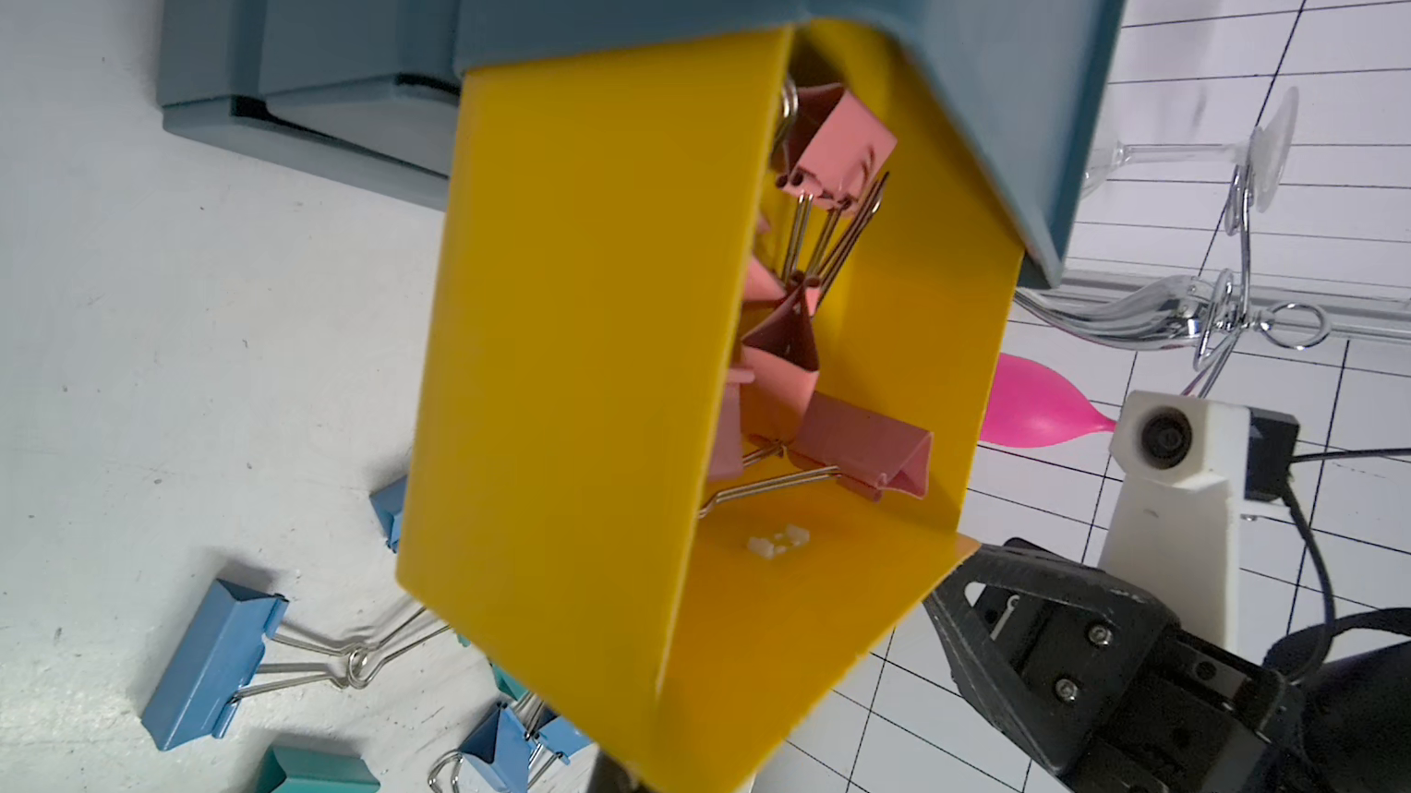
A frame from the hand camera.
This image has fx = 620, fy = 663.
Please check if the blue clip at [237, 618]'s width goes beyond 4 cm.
Nope
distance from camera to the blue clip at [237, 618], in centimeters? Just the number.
22.7
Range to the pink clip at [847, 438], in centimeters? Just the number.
20.0
